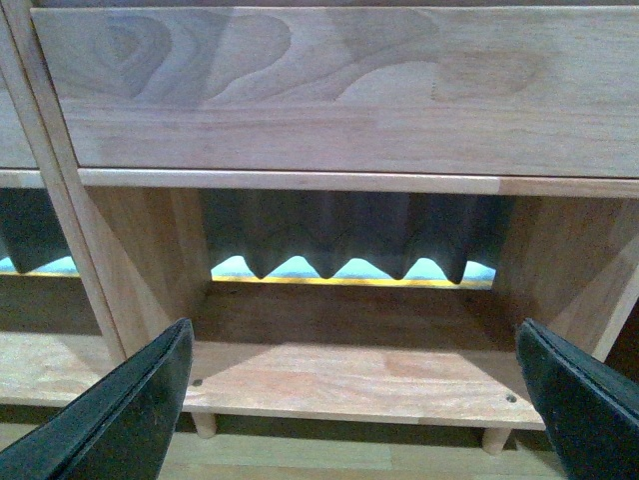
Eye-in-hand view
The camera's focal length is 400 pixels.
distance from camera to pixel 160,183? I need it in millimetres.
around 385 millimeters

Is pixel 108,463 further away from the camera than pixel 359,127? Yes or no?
no

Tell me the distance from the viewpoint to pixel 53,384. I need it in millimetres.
around 570 millimeters

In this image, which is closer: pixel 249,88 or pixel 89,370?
pixel 249,88

